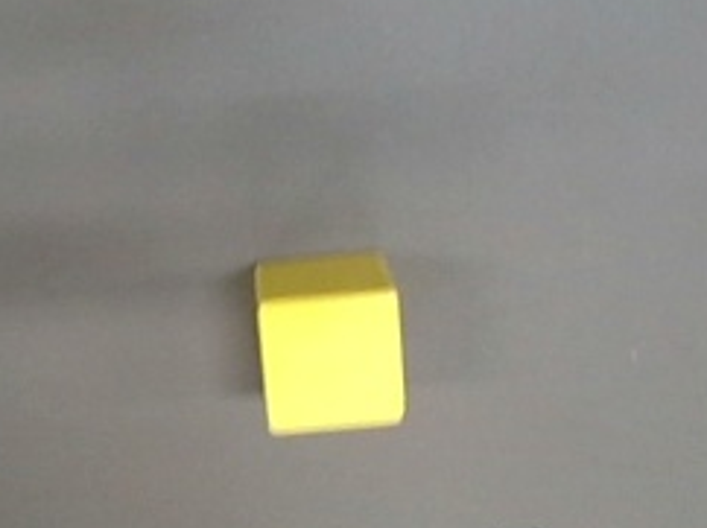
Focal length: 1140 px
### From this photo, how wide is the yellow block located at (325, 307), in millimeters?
Approximately 50 millimeters

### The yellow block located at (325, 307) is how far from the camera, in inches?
Approximately 15.6 inches

